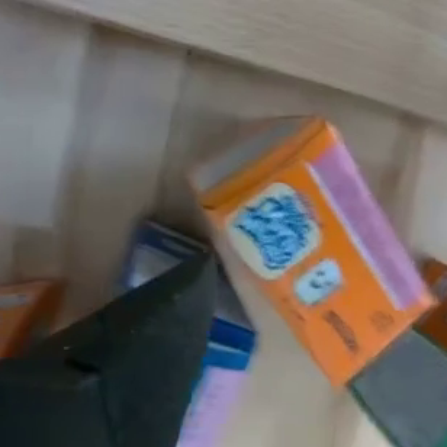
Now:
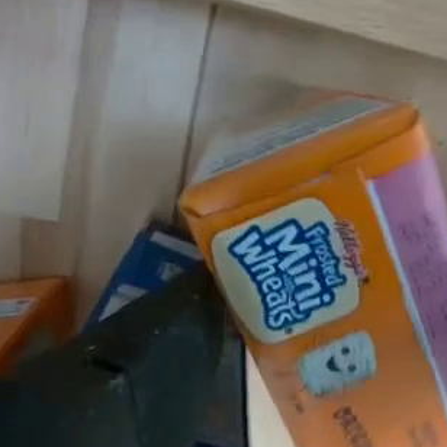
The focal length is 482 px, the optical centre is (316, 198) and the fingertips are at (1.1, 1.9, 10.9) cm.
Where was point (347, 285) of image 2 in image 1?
[312, 231]
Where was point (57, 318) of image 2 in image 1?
[48, 315]
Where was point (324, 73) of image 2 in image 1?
[275, 108]
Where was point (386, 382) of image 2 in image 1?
[350, 287]
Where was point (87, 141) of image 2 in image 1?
[80, 162]
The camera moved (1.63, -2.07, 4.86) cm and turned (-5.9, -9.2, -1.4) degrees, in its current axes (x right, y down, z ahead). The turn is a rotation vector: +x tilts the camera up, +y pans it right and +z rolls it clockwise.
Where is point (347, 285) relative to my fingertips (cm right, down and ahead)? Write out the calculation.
In image 1: (312, 231)
Lens distortion: small
Without the rotation = (312, 231) rotated by (5.9, 9.2, 1.4) degrees = (390, 182)
Shift in y = 182 - 285 = -103 px
Pixels from centre = 182 - 198 = -16 px
Depth = (focal length * move down - pixels from centre * move ahead) / shift = (482 * (-2.07) - (-16) * 4.86) / (-103) = (-997.74 - (-77.76)) / (-103) = -919.98 / (-103) = 8.9 cm
Right of the camera = (x - centre x) * depth / focal length = (347 - 316) * 8.9 / 482 = 0.6 cm
Down from the camera = (y - centre y) * depth / focal length = (285 - 198) * 8.9 / 482 = 1.6 cm
From the fingertips = (right, down, depth) - fingertips = (0.6, 1.6, 8.9) - (1.1, 1.9, 10.9) = (-0.5, -0.3, -2.0) cm
Is that point where the fingertips would close? yes
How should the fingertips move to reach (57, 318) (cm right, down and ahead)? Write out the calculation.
In image 1: (48, 315)
Lens distortion: small
Without the rotation = (48, 315) rotated by (5.9, 9.2, 1.4) degrees = (144, 252)
Shift in x = 144 - 57 = 87 px
Pixels from centre = 144 - 316 = -172 px
Depth = (focal length * move right - pixels from centre * move ahead) / shift = (482 * 1.63 - (-172) * 4.86) / 87 = (785.66 - (-835.92)) / 87 = 1621.58 / 87 = 18.6 cm
Right of the camera = (x - centre x) * depth / focal length = (57 - 316) * 18.6 / 482 = -10.0 cm
Down from the camera = (y - centre y) * depth / focal length = (318 - 198) * 18.6 / 482 = 4.6 cm
From the fingertips = (right, down, depth) - fingertips = (-10.0, 4.6, 18.6) - (1.1, 1.9, 10.9) = (-11.1, 2.7, 7.7) cm
Is that point where the fingertips would close? no
